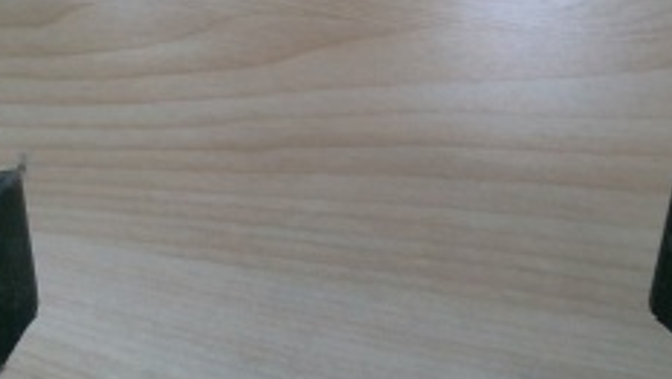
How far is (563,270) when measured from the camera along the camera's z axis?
13.5 centimetres

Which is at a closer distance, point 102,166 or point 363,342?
point 363,342

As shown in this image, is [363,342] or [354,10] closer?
[363,342]

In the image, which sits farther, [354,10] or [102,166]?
[354,10]

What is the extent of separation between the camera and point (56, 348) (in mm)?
130

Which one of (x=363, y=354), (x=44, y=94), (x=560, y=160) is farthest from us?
(x=44, y=94)

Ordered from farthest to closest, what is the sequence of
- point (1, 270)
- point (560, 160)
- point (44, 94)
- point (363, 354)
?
point (44, 94) → point (560, 160) → point (363, 354) → point (1, 270)

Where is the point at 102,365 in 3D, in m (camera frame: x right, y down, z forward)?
(-0.048, 0.036, 0.127)

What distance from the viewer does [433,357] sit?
12.5cm

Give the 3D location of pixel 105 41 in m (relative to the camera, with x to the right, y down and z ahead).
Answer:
(-0.071, -0.046, 0.188)

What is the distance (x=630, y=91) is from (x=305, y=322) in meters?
0.101

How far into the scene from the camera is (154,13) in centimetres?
19.5

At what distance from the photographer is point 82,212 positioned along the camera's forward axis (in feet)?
0.492

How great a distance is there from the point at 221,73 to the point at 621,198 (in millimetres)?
107

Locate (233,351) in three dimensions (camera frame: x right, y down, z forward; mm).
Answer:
(-21, 33, 128)

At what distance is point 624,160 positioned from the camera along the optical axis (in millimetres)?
151

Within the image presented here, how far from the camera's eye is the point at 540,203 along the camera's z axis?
14.5cm

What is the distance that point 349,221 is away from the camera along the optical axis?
0.474 feet

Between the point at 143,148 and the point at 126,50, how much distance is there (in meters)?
0.042

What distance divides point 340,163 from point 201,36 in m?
0.066

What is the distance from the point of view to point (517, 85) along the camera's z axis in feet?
0.547
